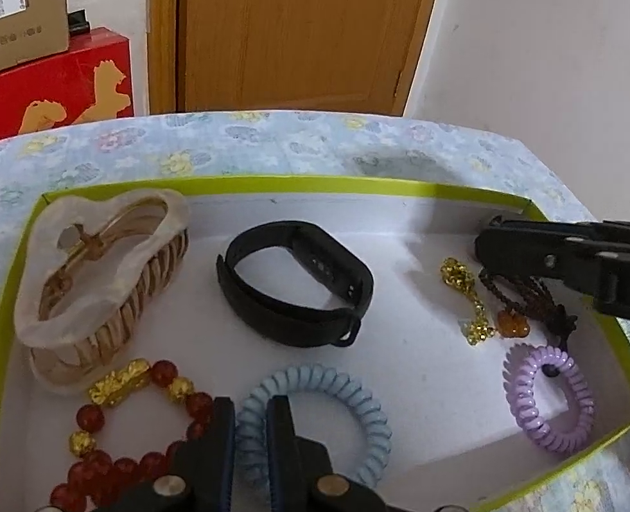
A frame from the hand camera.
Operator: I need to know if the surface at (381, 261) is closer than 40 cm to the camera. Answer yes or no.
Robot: Yes.
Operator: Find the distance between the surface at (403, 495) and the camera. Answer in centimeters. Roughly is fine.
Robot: It's roughly 12 cm from the lens.
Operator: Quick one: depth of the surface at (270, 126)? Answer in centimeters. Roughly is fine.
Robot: 29 cm or so.
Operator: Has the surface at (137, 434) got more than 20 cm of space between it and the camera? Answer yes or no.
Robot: No.
